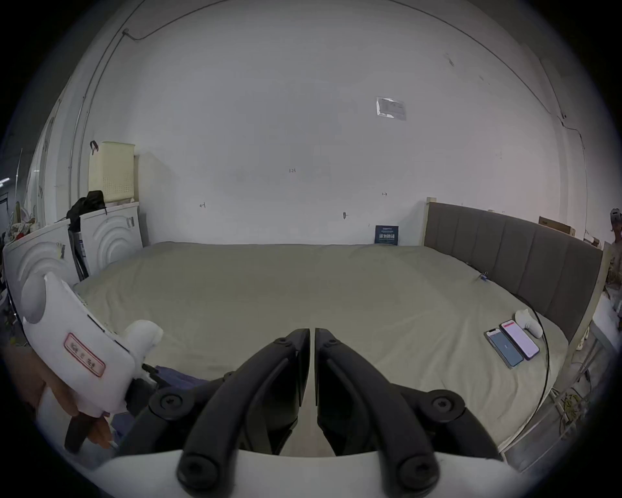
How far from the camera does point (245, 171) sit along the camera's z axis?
1063mm

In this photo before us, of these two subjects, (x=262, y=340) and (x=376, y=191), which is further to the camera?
(x=376, y=191)

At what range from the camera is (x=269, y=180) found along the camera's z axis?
42.77 inches

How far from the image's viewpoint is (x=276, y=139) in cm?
101.1

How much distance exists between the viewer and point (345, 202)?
1.135 meters

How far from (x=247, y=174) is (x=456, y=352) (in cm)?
128.9

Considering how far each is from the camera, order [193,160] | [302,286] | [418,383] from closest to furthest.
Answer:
[418,383]
[302,286]
[193,160]

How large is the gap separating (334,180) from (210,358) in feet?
3.570

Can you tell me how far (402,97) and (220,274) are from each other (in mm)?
1576

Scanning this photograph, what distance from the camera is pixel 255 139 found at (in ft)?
3.301

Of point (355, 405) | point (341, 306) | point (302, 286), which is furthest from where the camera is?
point (302, 286)

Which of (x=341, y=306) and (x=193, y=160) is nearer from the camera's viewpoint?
(x=341, y=306)

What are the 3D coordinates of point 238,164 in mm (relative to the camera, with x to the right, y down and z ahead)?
(-464, -546, 1049)

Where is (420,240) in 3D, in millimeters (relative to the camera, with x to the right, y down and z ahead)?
(788, -63, 1179)

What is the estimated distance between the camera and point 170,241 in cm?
117.2

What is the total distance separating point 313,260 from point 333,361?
2.576 ft

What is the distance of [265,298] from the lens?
52.9cm

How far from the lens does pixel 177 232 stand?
3.813 ft

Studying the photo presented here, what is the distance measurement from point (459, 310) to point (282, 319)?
1.696 ft

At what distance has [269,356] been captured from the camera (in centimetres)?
7.2

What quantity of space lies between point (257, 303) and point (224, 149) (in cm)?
104.5

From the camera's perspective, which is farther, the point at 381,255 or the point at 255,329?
the point at 381,255

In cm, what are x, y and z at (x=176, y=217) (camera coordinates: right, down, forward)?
(-100.8, -24.2, 113.0)
